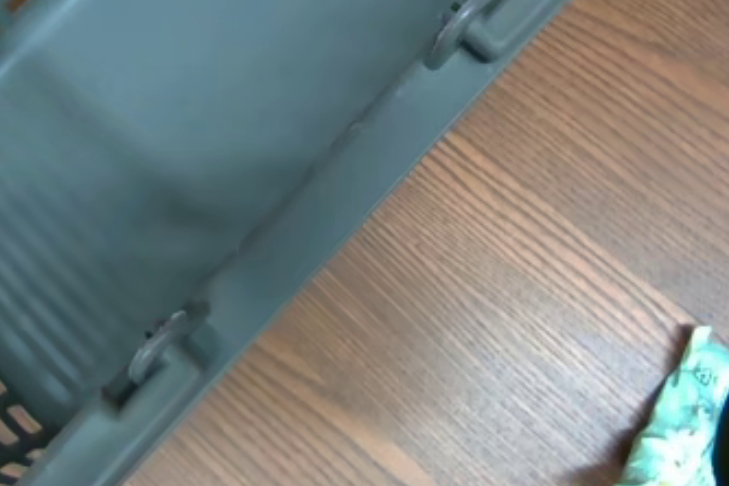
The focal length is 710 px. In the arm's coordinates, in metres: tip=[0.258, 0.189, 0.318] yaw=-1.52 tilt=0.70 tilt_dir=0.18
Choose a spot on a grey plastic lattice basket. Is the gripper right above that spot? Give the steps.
Grey plastic lattice basket: at (53, 29)
Where the gripper would land: (352, 359)
Offset right in the image ≈ -0.187 m
Offset up in the image ≈ 0.199 m
Image right, in the arm's axes = (cos(yaw), sin(yaw)) = (cos(-1.52), sin(-1.52)) = (0.051, -0.999)
Image up, in the arm's axes = (-sin(yaw), cos(yaw)) = (0.999, 0.051)
Move = offset right · image right + offset up · image up = -0.187 · (0.051, -0.999) + 0.199 · (0.999, 0.051) = (0.189, 0.197) m
Goal = tip + move = (0.258, 0.189) + (0.189, 0.197) = (0.447, 0.386) m
Length of the move = √(0.189² + 0.197²) = 0.273 m
Lined up (within 0.02 m)? 0.273 ≥ 0.02, so no
